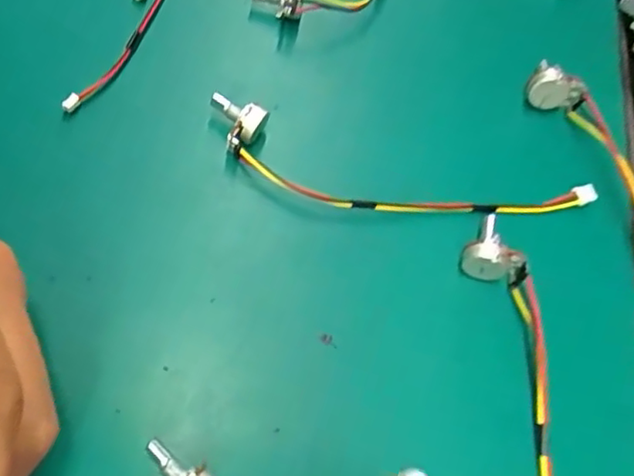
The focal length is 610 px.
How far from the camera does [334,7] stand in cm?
28.0

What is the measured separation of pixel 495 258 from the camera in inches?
9.38

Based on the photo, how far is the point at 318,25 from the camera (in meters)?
0.29

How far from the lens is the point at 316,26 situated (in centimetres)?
28.7

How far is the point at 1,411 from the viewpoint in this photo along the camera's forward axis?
13.8 centimetres

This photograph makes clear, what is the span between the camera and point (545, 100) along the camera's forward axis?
28.2cm

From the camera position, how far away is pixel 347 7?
0.28 meters

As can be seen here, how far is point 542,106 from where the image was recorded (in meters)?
0.29
